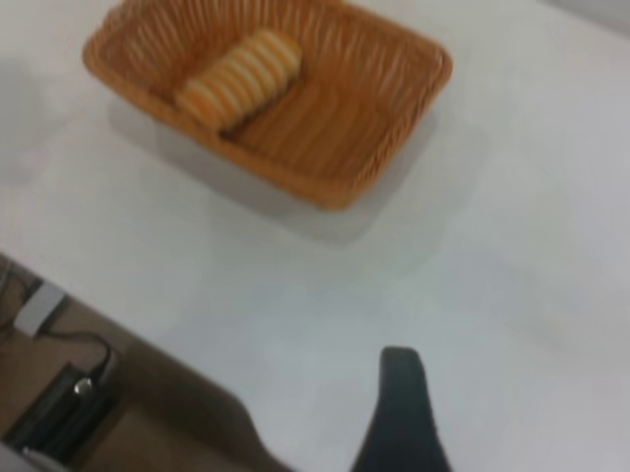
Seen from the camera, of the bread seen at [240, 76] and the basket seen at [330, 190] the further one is the bread.
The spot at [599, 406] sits 49.5 cm from the camera.
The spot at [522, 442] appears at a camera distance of 48.1 cm.
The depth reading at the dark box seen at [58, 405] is 122.4 cm.
